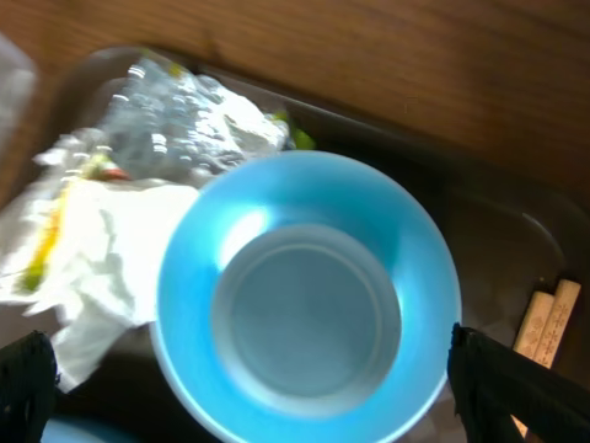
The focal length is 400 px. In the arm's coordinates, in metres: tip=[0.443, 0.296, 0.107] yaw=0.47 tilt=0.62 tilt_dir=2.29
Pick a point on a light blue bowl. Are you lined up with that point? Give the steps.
Light blue bowl: pixel (311, 202)
Spot straight below the gripper: (256, 352)
Offset right in the image ≈ 0.017 m
Offset up in the image ≈ 0.055 m
Image right, in the arm's axes = (cos(yaw), sin(yaw)) = (cos(0.47), sin(0.47)) = (0.892, 0.453)
Image up, in the arm's axes = (-sin(yaw), cos(yaw)) = (-0.453, 0.892)
Move = offset right × image right + offset up × image up = 0.017 × (0.892, 0.453) + 0.055 × (-0.453, 0.892) = (-0.010, 0.057) m
Goal = tip + move = (0.443, 0.296) + (-0.010, 0.057) = (0.433, 0.353) m
Length of the move = √((-0.010)² + 0.057²) = 0.058 m
Lined up (within 0.02 m)? 0.058 ≥ 0.02, so no
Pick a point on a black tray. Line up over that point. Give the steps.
Black tray: pixel (526, 239)
Spot straight below the gripper: (256, 352)
Offset right in the image ≈ 0.117 m
Offset up in the image ≈ 0.042 m
Image right, in the arm's axes = (cos(yaw), sin(yaw)) = (cos(0.47), sin(0.47)) = (0.892, 0.453)
Image up, in the arm's axes = (-sin(yaw), cos(yaw)) = (-0.453, 0.892)
Move = offset right × image right + offset up × image up = 0.117 × (0.892, 0.453) + 0.042 × (-0.453, 0.892) = (0.085, 0.090) m
Goal = tip + move = (0.443, 0.296) + (0.085, 0.090) = (0.528, 0.386) m
Length of the move = √(0.085² + 0.090²) = 0.124 m
Lined up before the move (within 0.02 m)? 0.124 ≥ 0.02, so no
